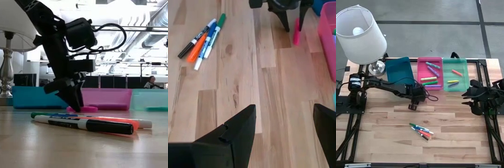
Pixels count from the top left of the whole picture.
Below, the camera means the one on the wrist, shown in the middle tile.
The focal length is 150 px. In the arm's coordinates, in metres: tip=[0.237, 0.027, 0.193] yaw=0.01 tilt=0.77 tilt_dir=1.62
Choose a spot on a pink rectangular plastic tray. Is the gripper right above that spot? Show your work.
Pink rectangular plastic tray: at (325, 28)
Spot straight below the gripper: (281, 134)
Gap right in the picture ≈ 0.100 m
Gap up in the picture ≈ 0.223 m
Picture right, in the arm's axes = (cos(yaw), sin(yaw)) = (cos(0.01), sin(0.01)) = (1.000, 0.010)
Picture up, in the arm's axes = (-sin(yaw), cos(yaw)) = (-0.010, 1.000)
Move = gap right × picture right + gap up × picture up = 0.100 × (1.000, 0.010) + 0.223 × (-0.010, 1.000) = (0.098, 0.224) m
Target = tip + move = (0.237, 0.027) + (0.098, 0.224) = (0.335, 0.251) m
Length of the move = √(0.098² + 0.224²) = 0.244 m
Lined up (within 0.02 m)? 0.244 ≥ 0.02, so no
